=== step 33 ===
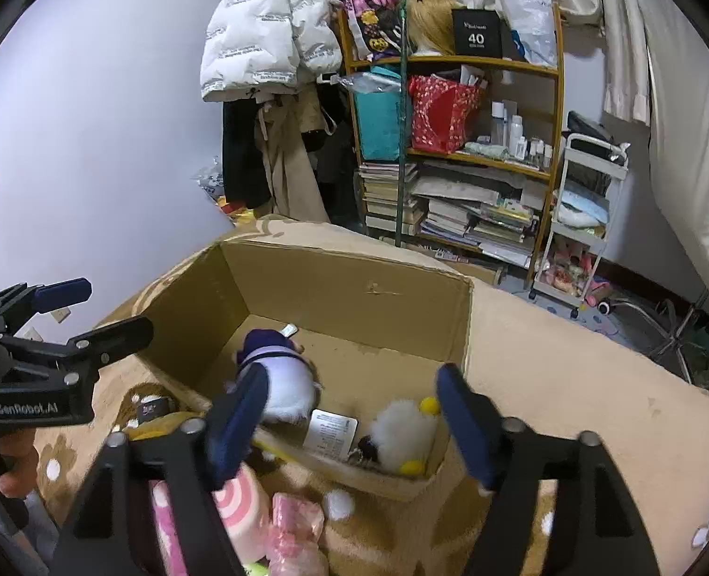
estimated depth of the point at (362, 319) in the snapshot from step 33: 26.8 cm
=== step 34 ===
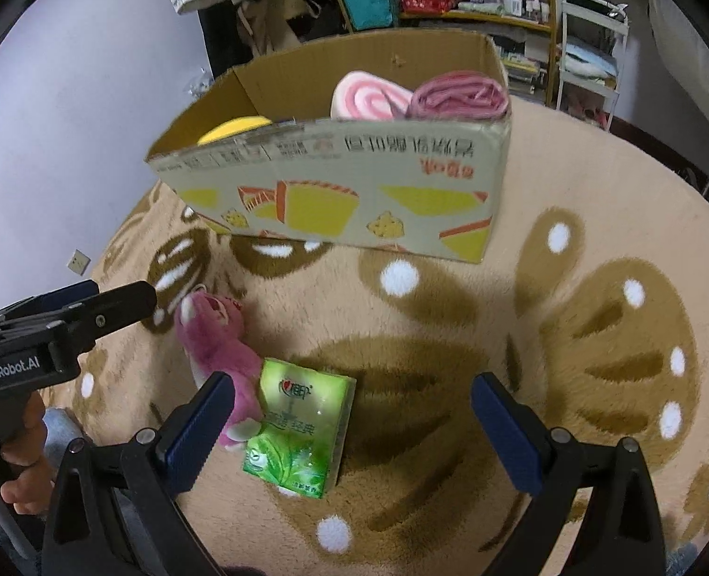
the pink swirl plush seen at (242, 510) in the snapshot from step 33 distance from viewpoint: 13.1 cm
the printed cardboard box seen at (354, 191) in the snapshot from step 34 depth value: 15.2 cm
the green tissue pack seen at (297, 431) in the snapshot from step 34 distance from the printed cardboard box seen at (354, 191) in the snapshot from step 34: 13.4 cm
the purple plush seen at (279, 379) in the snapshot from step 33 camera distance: 22.0 cm
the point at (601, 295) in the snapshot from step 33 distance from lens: 79.1 cm
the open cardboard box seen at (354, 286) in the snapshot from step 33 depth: 24.4 cm
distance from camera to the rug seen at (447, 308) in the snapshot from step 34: 17.8 cm
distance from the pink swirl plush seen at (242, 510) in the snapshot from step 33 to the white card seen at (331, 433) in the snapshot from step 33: 10.9 cm
